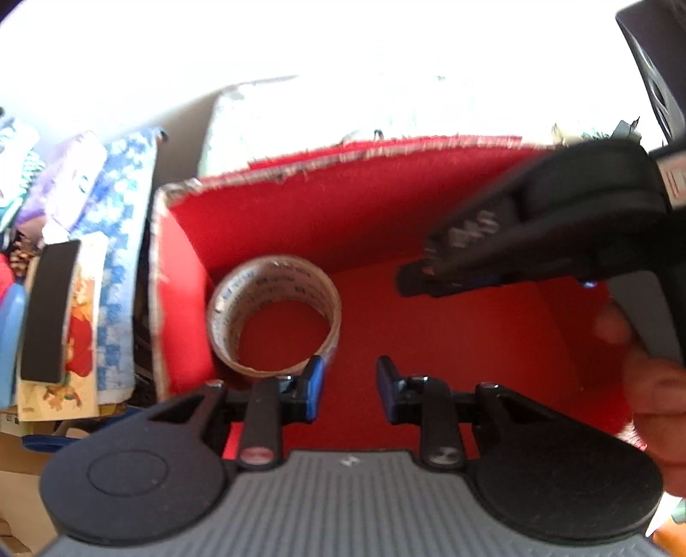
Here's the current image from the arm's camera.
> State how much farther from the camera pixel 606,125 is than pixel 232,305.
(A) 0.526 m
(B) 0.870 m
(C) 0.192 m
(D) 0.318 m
(D)
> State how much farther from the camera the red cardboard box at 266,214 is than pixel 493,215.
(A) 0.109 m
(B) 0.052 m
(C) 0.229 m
(A)
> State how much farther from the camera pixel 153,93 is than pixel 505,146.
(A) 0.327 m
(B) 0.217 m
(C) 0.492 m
(B)
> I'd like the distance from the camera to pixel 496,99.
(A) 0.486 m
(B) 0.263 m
(A)
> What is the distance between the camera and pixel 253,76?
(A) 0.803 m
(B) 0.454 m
(B)
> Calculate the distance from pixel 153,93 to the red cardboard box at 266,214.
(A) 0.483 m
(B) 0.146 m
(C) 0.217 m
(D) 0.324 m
(A)
